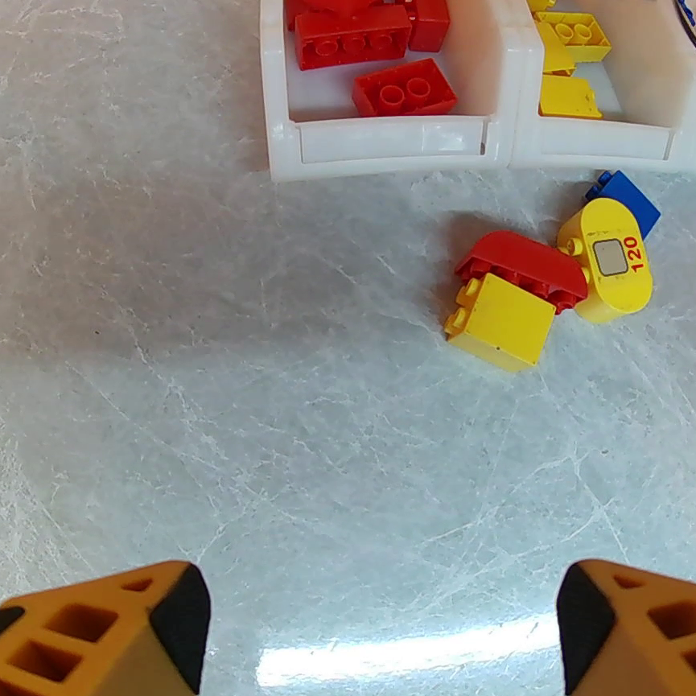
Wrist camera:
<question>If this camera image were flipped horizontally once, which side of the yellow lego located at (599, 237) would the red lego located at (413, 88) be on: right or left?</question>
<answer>right</answer>
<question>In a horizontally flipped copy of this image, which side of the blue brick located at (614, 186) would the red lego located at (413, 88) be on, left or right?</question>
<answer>right</answer>
